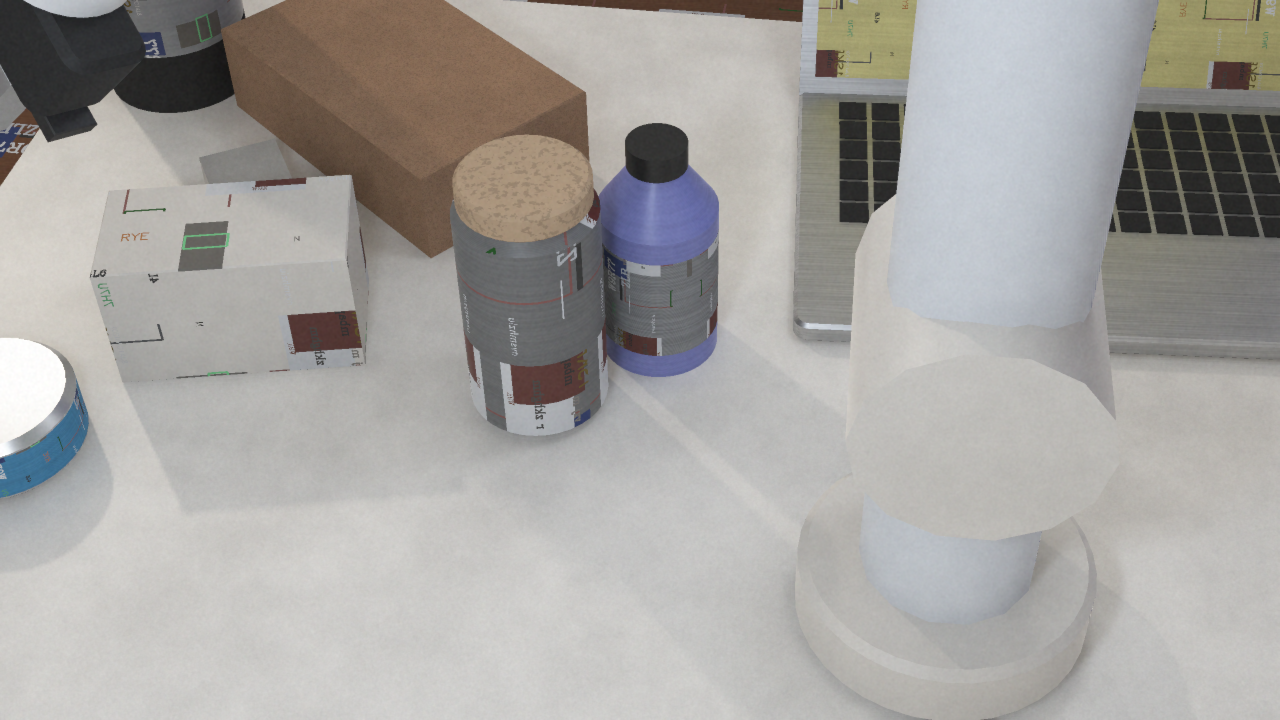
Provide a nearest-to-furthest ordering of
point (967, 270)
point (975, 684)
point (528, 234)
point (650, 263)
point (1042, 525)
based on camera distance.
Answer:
point (967, 270), point (1042, 525), point (975, 684), point (528, 234), point (650, 263)

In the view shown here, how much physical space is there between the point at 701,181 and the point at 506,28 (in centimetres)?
32.8

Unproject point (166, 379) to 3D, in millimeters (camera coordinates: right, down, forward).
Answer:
(-243, 10, 897)

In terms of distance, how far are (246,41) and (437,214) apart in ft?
0.58

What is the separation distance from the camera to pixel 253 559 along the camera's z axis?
0.81m

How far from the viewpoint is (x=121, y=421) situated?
2.873ft

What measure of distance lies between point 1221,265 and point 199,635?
553 mm

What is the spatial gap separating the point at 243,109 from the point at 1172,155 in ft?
1.80

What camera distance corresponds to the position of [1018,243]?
0.59 metres

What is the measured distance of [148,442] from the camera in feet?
2.84

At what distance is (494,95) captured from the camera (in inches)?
38.39

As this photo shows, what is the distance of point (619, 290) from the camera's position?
33.85 inches

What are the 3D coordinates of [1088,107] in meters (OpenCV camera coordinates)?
(0.142, -0.080, 0.552)

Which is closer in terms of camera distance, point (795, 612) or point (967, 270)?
point (967, 270)

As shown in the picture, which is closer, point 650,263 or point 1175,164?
point 650,263

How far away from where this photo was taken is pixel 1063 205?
1.900ft

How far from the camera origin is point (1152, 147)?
1.00m
